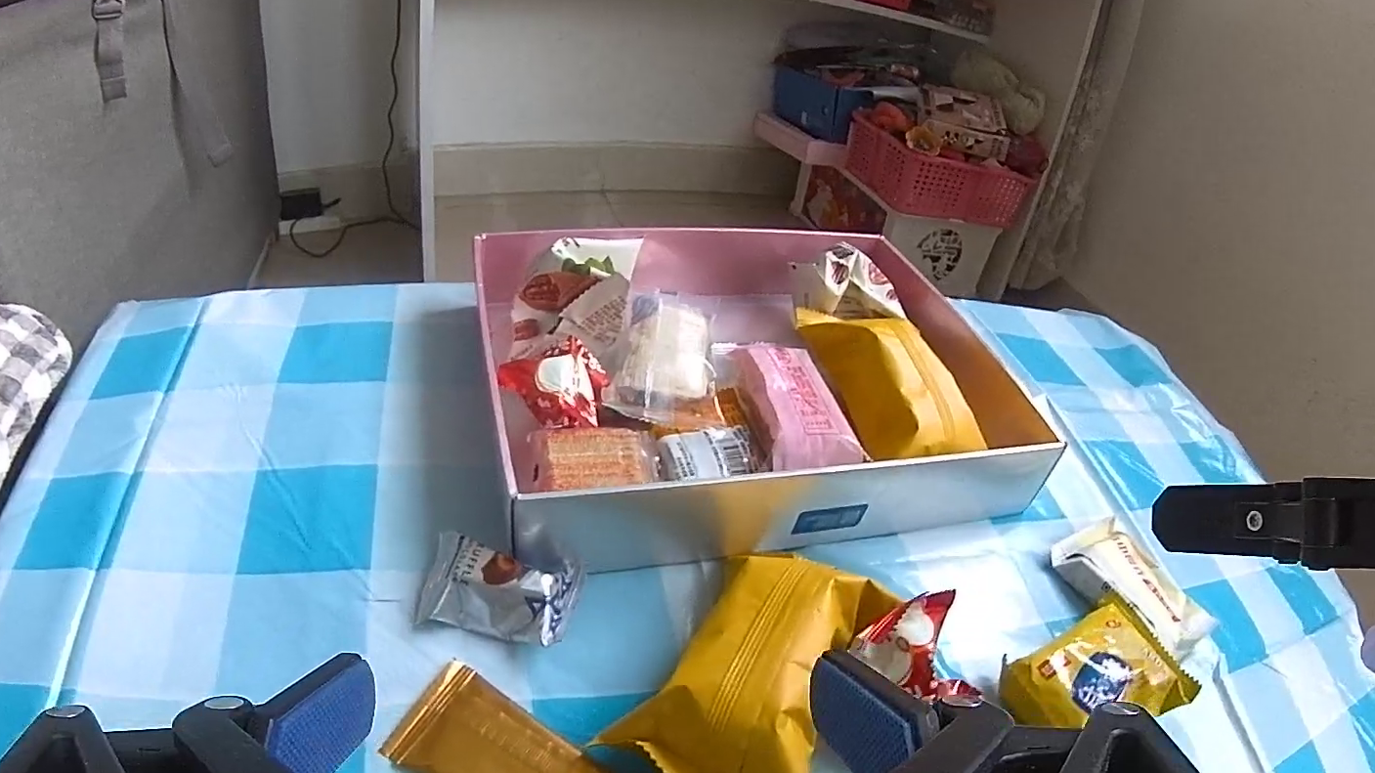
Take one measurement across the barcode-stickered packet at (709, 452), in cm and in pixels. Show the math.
True size: about 3.9 cm
Edge pixels: (659, 458), (750, 449)
Apparent size = sqrt((750 - 659)^2 + (458 - 449)^2) = 91 px
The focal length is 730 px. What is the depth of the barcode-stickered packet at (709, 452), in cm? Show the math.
Distance from the camera = focal length * true size / apparent size = 730 * 3.9 / 91 = 31.3 cm
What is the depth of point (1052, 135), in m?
0.91
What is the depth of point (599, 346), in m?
0.35
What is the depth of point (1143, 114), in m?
0.78
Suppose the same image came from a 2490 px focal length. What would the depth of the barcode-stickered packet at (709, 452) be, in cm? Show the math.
Distance from the camera = focal length * true size / apparent size = 2490 * 3.9 / 91 = 106.7 cm
